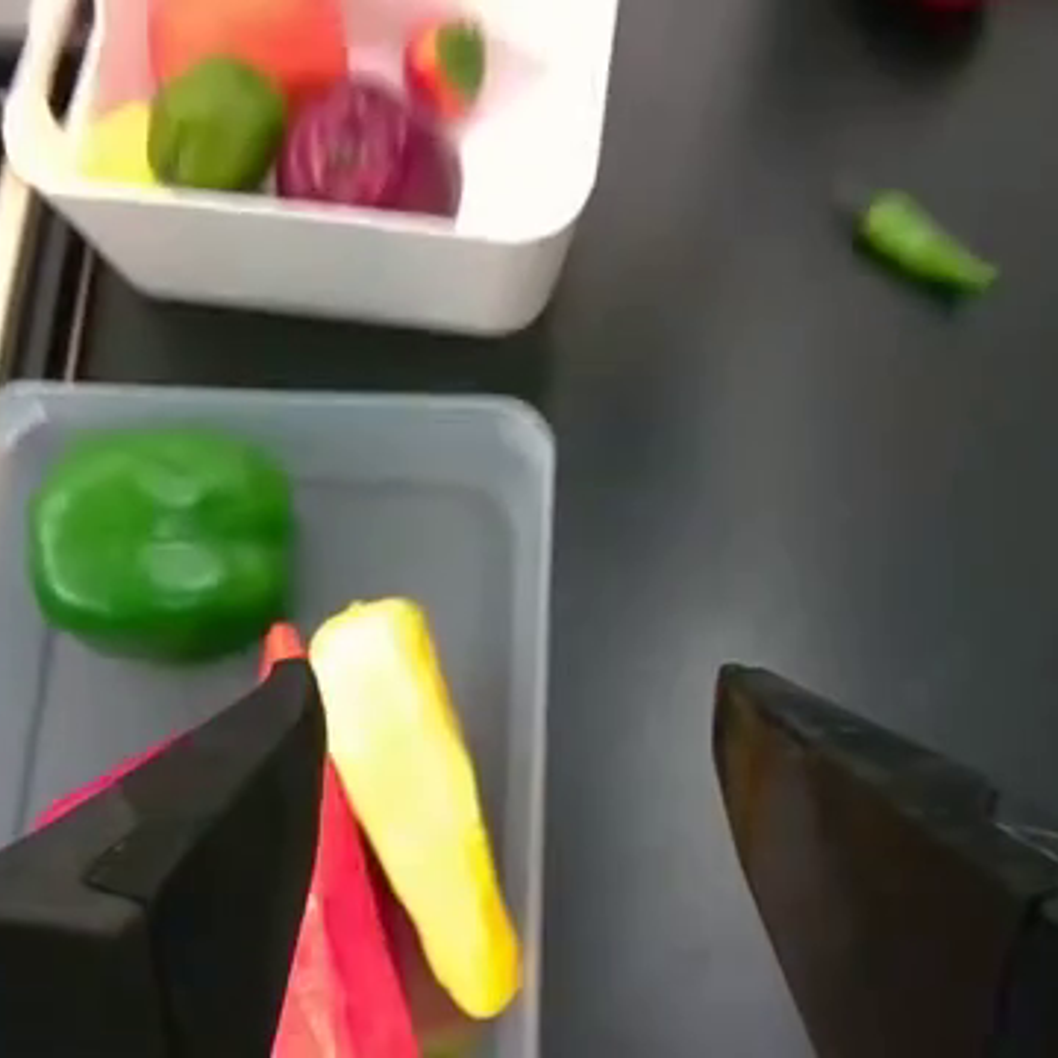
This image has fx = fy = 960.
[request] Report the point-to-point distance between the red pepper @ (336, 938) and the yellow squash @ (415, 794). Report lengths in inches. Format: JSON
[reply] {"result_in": 1.8}
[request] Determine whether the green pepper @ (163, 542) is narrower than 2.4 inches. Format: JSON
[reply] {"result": false}
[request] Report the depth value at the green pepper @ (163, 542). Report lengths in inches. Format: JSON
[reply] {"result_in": 11.2}
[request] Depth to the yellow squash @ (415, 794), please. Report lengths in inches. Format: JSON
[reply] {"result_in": 10.5}
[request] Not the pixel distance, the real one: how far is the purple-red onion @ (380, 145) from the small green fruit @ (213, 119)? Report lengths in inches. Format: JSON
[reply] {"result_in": 2.2}
